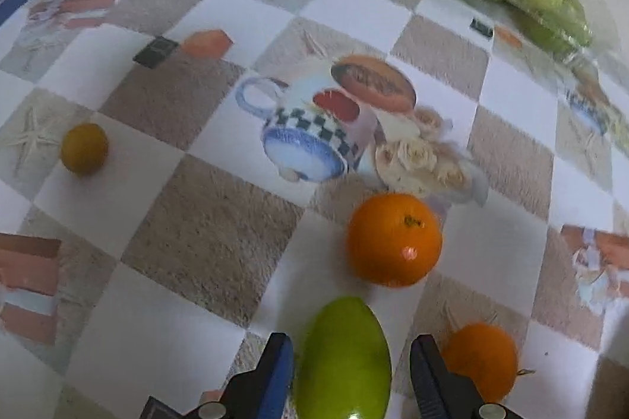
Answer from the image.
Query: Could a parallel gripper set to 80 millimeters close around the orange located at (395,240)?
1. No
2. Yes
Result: 2.
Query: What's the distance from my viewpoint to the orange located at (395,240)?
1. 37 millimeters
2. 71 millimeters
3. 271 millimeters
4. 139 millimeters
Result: 4.
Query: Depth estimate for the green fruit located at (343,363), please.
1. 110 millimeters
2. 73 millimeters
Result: 1.
